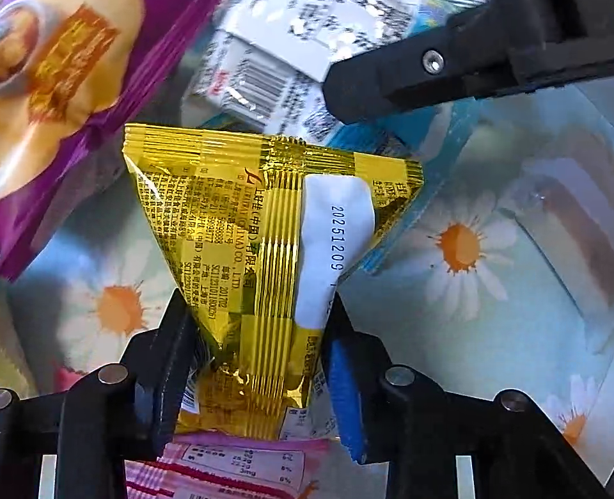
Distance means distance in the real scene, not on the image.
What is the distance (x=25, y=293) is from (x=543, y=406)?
259mm

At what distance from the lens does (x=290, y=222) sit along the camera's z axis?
0.09m

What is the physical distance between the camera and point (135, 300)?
0.510 ft

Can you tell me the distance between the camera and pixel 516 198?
7.26 inches

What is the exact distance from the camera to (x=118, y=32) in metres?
0.11

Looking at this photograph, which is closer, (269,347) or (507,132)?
(269,347)

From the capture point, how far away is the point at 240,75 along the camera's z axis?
0.13 m

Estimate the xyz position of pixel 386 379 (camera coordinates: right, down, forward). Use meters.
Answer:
(0.017, 0.027, 0.079)

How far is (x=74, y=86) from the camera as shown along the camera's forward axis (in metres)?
0.11

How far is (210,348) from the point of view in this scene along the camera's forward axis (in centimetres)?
10.1

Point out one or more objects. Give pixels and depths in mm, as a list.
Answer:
- gold foil snack bag [265,251]: 90 mm
- daisy-print tablecloth [463,244]: 177 mm
- purple chip bag [54,70]: 101 mm

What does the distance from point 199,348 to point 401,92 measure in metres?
0.09

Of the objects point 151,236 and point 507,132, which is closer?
point 151,236

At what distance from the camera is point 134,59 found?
0.12m

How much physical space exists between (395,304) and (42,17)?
17.7 centimetres

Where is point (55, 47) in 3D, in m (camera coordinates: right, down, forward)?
(-0.082, -0.065, 0.097)

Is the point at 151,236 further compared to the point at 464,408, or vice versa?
the point at 151,236

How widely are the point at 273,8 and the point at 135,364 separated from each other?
0.405 feet
